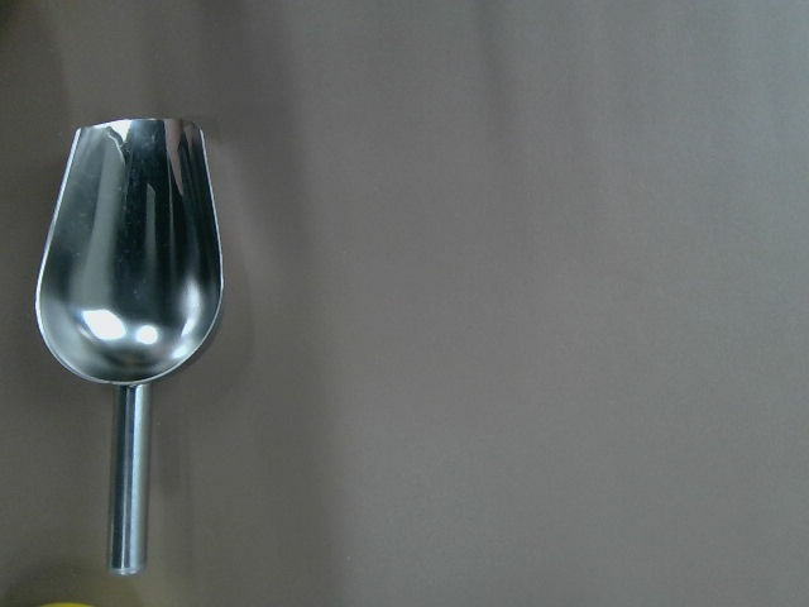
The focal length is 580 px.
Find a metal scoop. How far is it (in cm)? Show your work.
Pixel: (130, 272)
Opposite edges: (38, 323), (191, 355)
Size in pixels = sqrt((191 - 38)**2 + (355 - 323)**2) = 156 px
Actual size ~ 7.9 cm
Distance = focal length * actual size / size in pixels = 580 * 7.9 / 156 = 29.4 cm
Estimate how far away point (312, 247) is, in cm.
33.8
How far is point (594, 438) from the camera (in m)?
0.341
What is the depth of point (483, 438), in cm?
34.3
